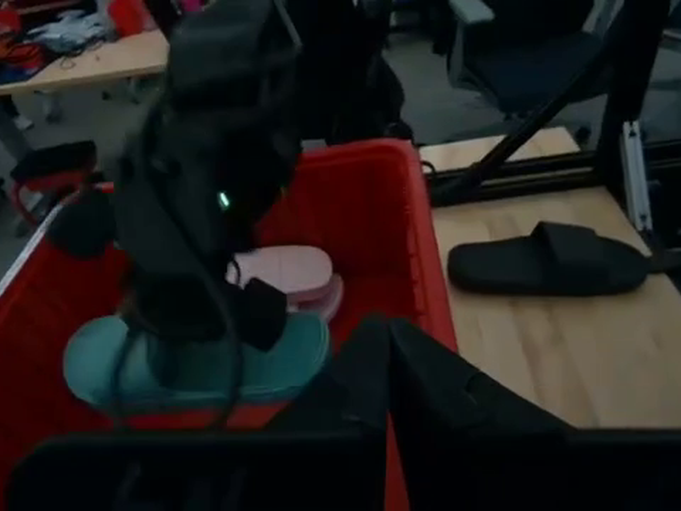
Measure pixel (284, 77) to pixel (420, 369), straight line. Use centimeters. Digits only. 25.7
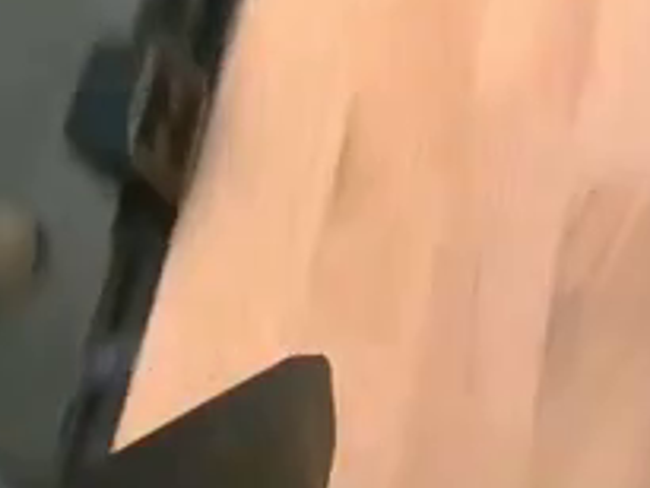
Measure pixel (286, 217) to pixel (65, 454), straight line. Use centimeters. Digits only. 11.6
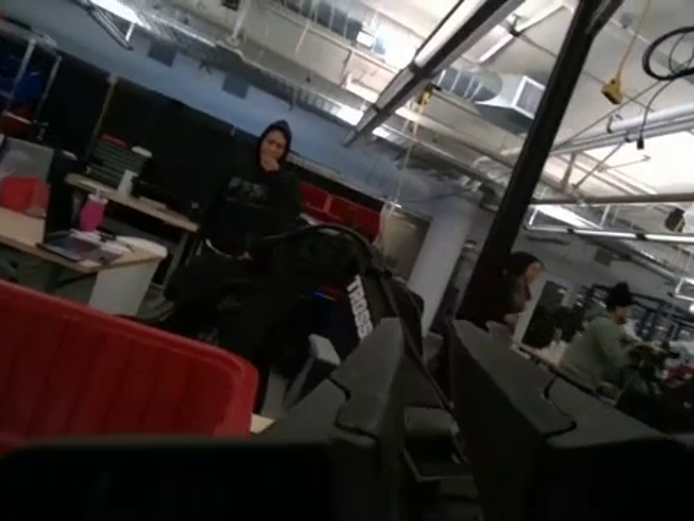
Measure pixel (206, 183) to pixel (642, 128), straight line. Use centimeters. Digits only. 396.9
